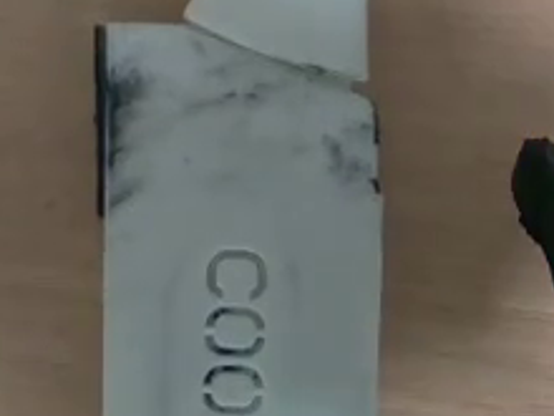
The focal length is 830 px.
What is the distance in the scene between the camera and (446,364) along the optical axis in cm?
14.4

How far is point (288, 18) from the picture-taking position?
0.117 m

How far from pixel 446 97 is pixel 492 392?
0.050m

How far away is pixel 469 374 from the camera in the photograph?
0.144 m

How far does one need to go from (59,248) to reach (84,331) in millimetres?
14

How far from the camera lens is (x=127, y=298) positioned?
11.5cm

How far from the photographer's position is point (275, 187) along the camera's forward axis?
0.383 feet

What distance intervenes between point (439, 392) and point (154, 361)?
5.2 centimetres

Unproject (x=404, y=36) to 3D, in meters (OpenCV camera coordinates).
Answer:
(0.020, -0.028, 0.138)

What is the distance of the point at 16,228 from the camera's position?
0.429ft

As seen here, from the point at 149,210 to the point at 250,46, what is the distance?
0.089ft

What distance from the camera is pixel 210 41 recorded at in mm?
116

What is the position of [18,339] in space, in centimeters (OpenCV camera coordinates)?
(-4.2, 2.2, 13.2)

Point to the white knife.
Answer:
(243, 308)

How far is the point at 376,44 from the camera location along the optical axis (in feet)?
0.453
